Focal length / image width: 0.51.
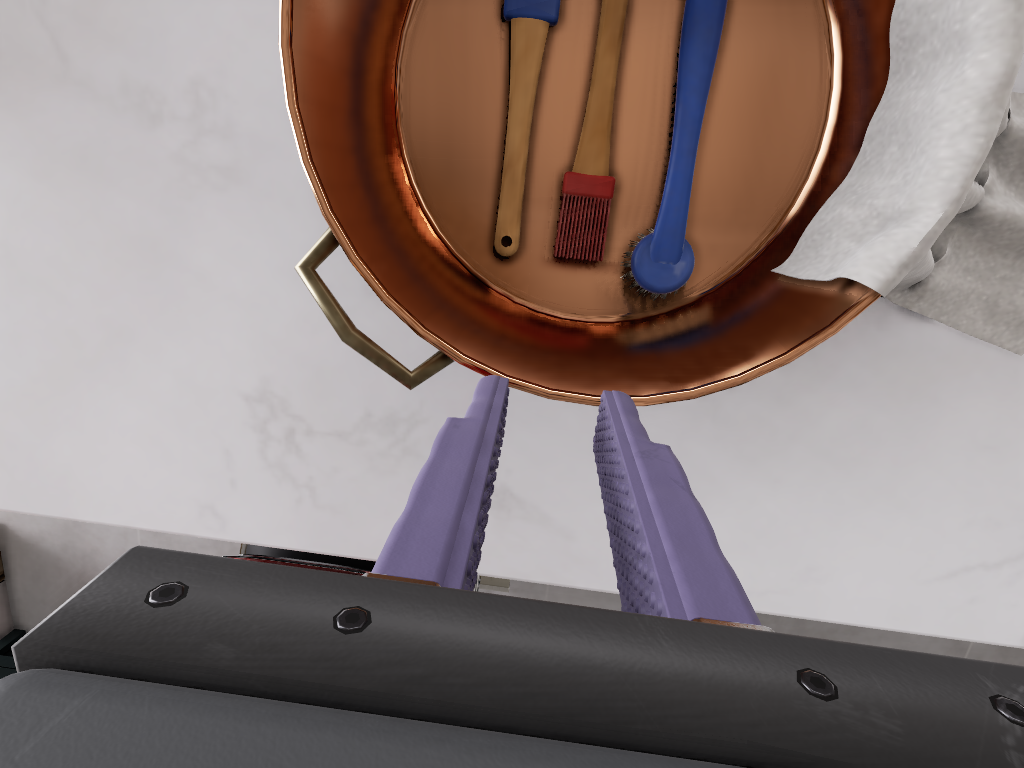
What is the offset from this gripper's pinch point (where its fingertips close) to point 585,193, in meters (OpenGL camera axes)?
(0.036, 0.144, -0.170)

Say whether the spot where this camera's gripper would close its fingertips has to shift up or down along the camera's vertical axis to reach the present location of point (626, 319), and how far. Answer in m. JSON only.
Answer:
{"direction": "up", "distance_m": 0.060}

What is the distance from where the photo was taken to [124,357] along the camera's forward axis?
0.448m

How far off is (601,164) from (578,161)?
0.052ft

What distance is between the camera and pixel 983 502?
43.9 centimetres

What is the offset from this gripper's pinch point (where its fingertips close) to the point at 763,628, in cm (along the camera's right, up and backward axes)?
(2.6, -2.9, 11.9)

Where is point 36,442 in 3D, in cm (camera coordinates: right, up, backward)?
(-41.7, -5.1, -47.5)

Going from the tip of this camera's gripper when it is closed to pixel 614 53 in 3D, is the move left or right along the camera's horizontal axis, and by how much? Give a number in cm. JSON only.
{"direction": "right", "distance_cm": 5.2}

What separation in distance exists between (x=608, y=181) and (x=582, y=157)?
2.4 cm

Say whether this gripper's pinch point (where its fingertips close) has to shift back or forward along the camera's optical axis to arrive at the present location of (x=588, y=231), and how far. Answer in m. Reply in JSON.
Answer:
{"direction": "forward", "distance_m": 0.179}

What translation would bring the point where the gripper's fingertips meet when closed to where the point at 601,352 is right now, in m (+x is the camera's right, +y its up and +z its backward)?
(0.046, 0.032, -0.162)

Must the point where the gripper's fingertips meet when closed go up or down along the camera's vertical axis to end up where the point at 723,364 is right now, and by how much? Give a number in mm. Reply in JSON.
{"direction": "up", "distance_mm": 23}

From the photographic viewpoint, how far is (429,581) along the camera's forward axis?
91 mm

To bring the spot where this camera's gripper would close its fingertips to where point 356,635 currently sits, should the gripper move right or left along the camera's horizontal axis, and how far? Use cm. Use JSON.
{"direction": "left", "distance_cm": 3.4}

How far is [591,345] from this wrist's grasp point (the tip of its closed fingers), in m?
0.180

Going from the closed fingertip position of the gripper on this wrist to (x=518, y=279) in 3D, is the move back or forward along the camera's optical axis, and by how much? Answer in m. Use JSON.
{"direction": "forward", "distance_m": 0.201}

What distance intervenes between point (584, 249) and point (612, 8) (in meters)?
0.151

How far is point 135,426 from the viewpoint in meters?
0.465

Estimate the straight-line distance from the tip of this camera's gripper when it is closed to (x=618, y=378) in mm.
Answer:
142

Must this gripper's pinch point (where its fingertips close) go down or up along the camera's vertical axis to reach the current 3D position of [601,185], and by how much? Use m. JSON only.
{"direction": "up", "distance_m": 0.148}
